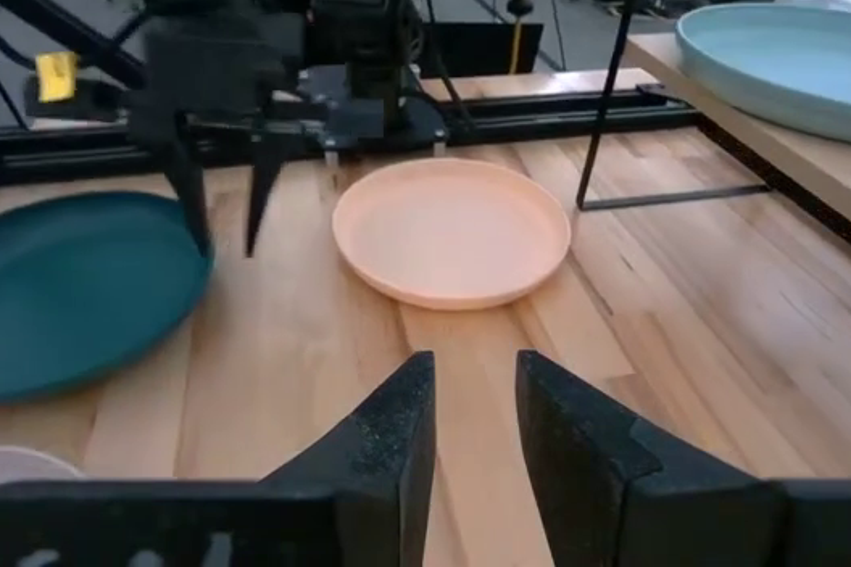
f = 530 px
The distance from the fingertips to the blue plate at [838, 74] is 34.5 cm.
